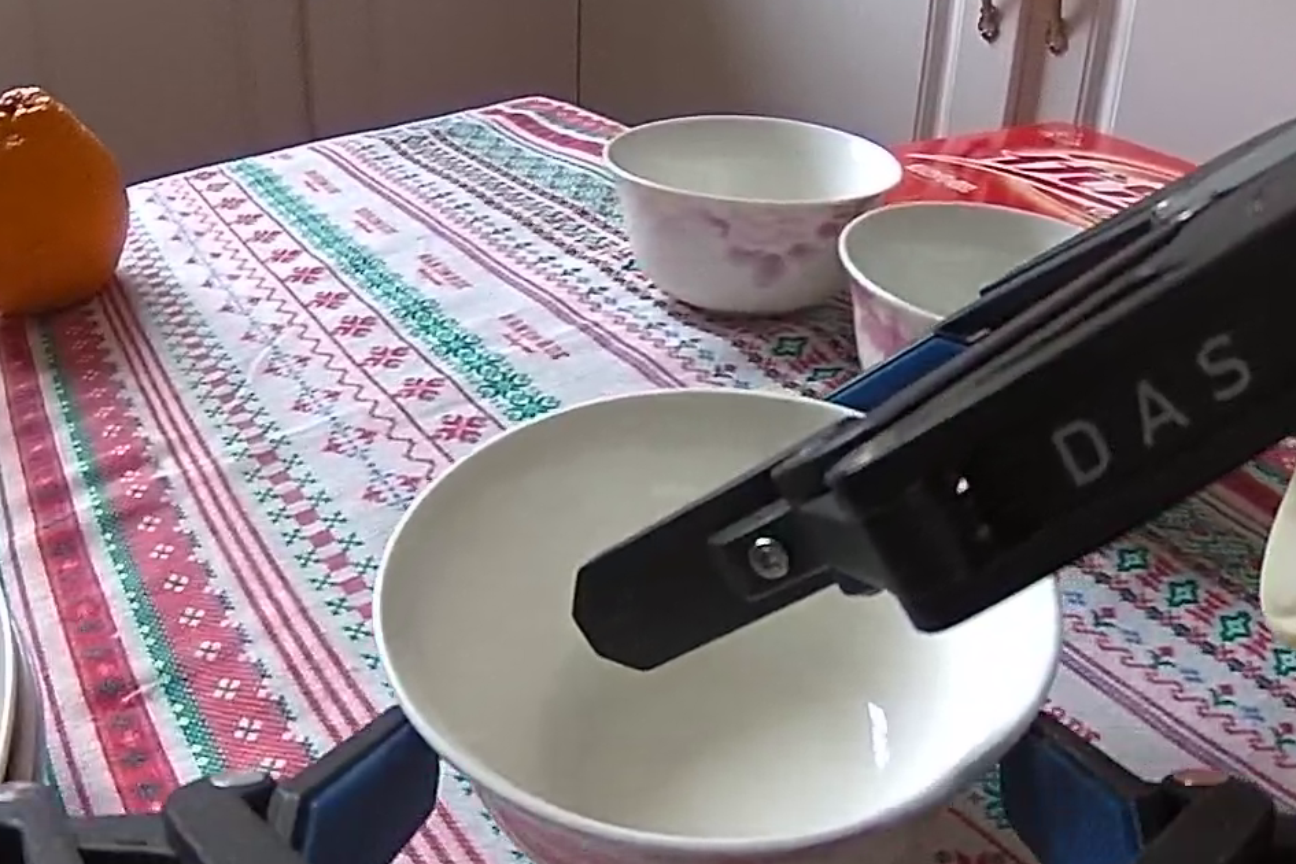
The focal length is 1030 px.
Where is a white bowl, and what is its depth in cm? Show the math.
Position in the image: (737, 210)
Endpoints: (621, 213), (859, 213)
Size in pixels = 859 - 621 = 238 px
Physical size: about 8.3 cm
Depth = focal length * physical size / size in pixels = 1030 * 8.3 / 238 = 35.9 cm
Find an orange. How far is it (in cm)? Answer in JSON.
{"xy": [36, 191], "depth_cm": 32.2}
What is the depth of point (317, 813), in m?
0.105
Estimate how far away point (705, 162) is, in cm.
40.9
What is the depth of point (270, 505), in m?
0.268
